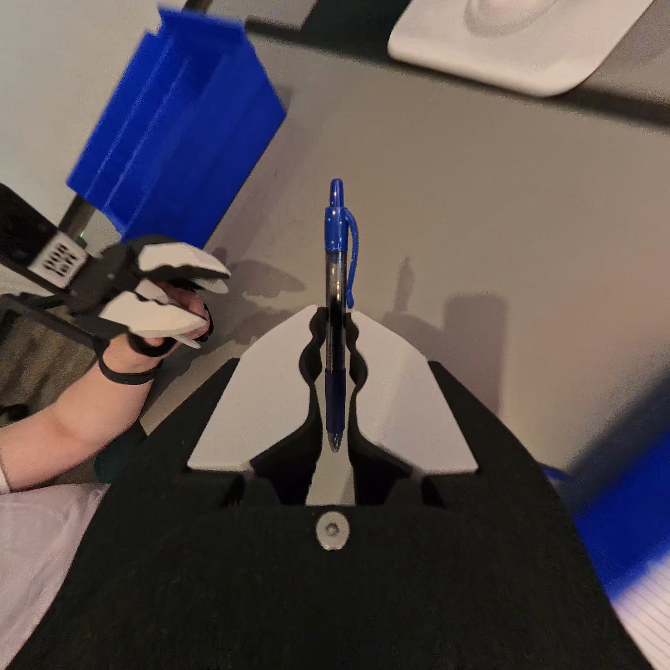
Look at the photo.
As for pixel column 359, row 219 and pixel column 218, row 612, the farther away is pixel column 359, row 219.
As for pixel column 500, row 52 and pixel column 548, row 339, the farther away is pixel column 500, row 52.
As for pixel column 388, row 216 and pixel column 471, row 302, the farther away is pixel column 388, row 216.
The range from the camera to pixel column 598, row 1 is 24.7 centimeters.
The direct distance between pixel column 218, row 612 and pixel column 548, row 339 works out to 27.0 centimeters.
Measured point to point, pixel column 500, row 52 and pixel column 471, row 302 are 25.2 centimeters apart.
